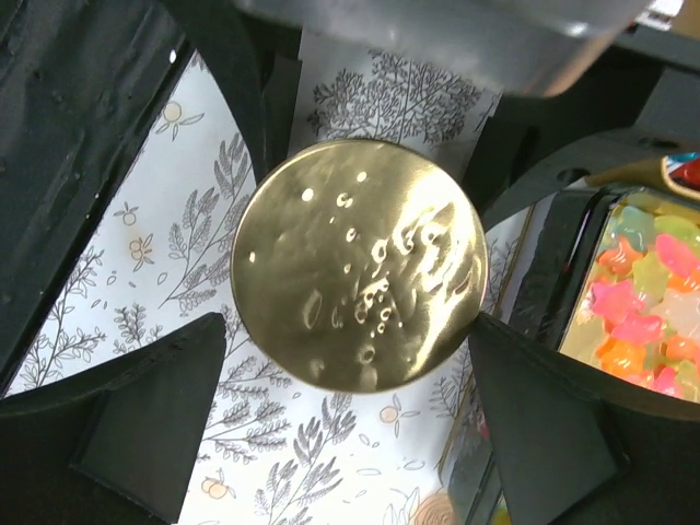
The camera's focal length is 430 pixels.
Operator: Along the approach direction, how far must the gripper still advance to reach the gold lid at pixel (361, 265)?
Robot: 0.2 inches
Operator: For this frame, decide whether the end effector is aligned with the gold lid at pixel (361, 265) to within 2 inches.
A. No
B. Yes
Robot: B
